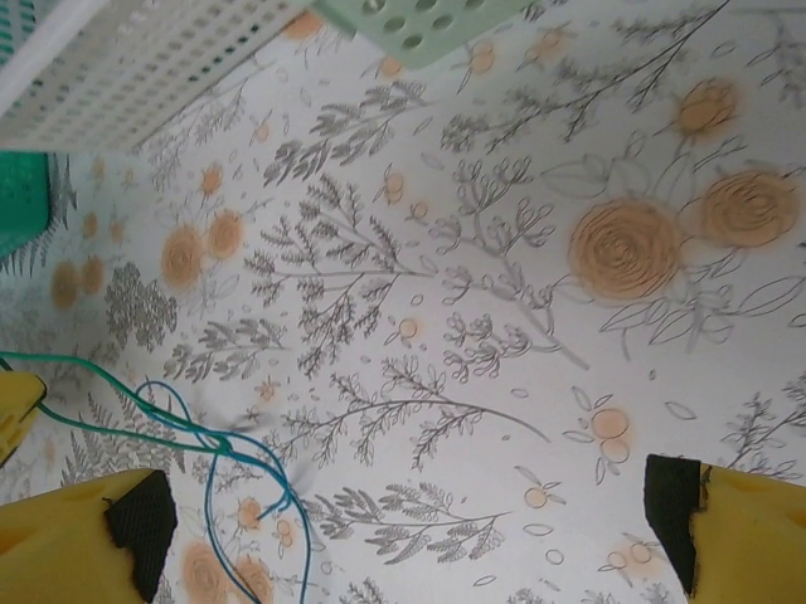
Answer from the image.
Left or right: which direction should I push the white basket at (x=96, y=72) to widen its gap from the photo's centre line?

Left

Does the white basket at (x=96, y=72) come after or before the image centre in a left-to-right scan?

Before

